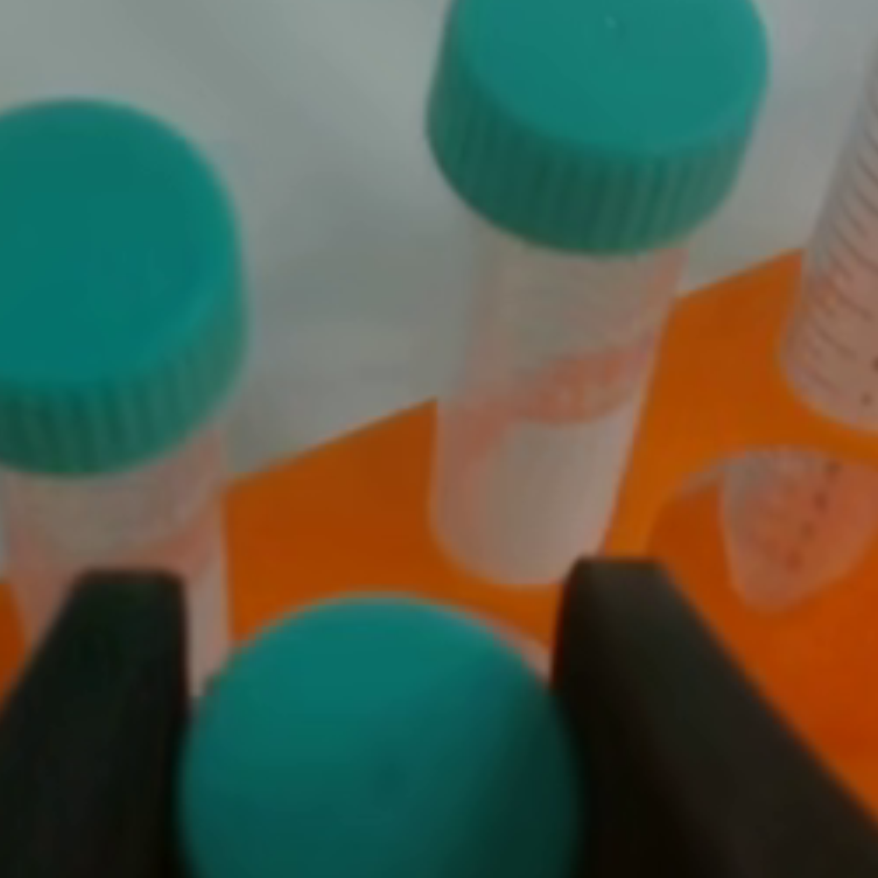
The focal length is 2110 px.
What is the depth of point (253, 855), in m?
0.10
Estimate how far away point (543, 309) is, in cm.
16.6
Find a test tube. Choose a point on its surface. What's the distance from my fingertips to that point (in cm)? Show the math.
Where the fingertips would meet: at (375, 721), depth ≈ 12.4 cm
Test tube: at (376, 806), depth ≈ 10.2 cm
Forward = object depth - fingertip depth = 10.2 - 12.4 = -2.2 cm
Right of the fingertips ≈ -0.1 cm
Down from the fingertips ≈ -0.1 cm
Distance = sqrt(forward^2 + right^2 + down^2) = sqrt((-2.2)^2 + (-0.1)^2 + (-0.1)^2) = 2.2 cm
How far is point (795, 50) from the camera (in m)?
0.32
